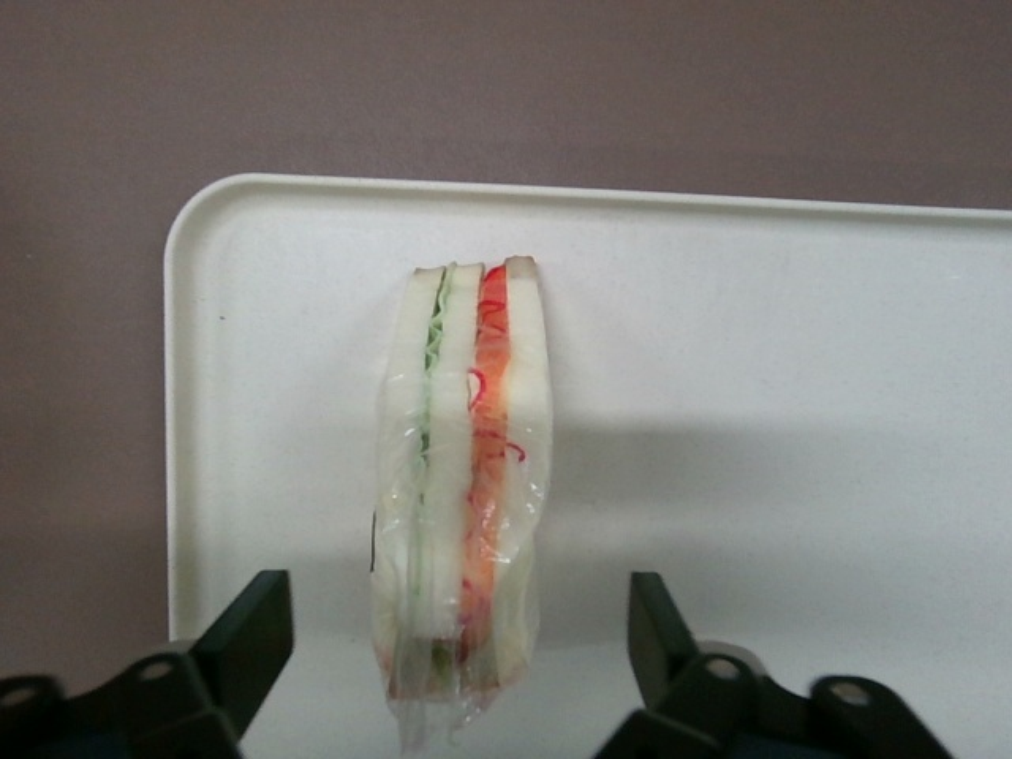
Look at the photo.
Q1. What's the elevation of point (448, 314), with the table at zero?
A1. 0.029 metres.

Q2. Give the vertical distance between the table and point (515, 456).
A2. 0.075 metres.

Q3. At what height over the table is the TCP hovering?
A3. 0.082 metres.

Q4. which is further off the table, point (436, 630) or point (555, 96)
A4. Point (436, 630).

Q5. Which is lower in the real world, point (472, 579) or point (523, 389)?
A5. Point (523, 389).

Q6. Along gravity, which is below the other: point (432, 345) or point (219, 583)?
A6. Point (219, 583).

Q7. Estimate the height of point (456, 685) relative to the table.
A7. 0.104 metres.

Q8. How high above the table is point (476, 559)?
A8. 0.096 metres.

